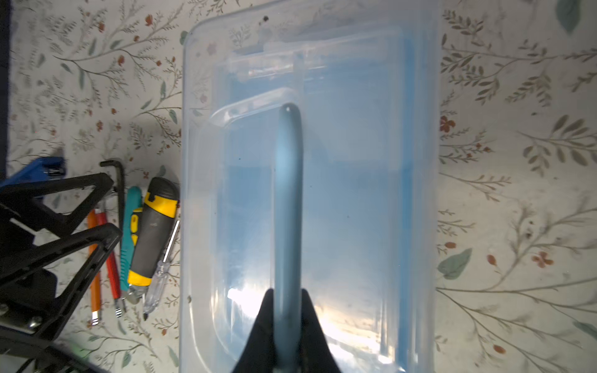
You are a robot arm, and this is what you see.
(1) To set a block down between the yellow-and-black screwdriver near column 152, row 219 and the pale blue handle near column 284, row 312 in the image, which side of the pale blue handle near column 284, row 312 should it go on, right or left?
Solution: left
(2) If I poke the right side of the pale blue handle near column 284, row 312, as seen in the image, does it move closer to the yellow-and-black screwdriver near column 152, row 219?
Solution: yes
